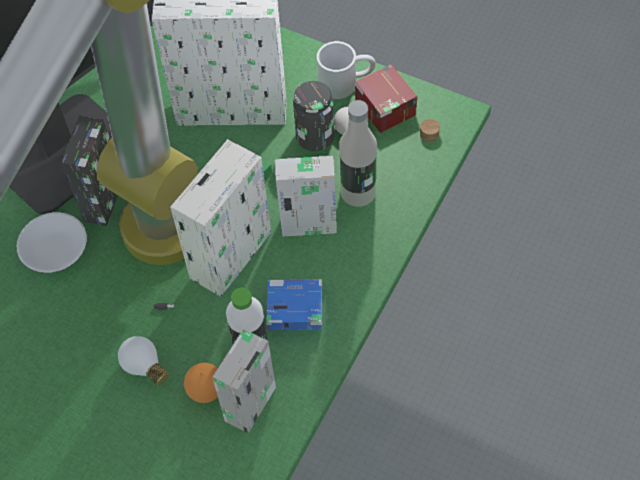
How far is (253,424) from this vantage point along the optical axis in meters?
1.666

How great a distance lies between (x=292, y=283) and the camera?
1758mm

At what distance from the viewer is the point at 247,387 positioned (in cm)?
155.7

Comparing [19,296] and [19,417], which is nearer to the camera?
[19,417]

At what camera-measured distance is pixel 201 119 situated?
194.8cm

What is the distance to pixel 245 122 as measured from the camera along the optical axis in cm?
195.4

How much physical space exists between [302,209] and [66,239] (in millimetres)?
406

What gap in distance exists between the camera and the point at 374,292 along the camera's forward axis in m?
1.777

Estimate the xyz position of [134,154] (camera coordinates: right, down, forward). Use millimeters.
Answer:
(-270, -125, 1604)

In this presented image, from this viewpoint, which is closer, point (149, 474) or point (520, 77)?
point (149, 474)

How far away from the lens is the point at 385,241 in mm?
1826

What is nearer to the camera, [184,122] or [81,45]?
[81,45]

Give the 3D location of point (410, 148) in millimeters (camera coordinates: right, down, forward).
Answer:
(158, -160, 1922)

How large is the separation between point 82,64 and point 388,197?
557 mm

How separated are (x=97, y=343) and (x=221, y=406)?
257mm

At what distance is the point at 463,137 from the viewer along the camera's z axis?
1931mm

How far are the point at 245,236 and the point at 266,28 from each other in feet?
1.087
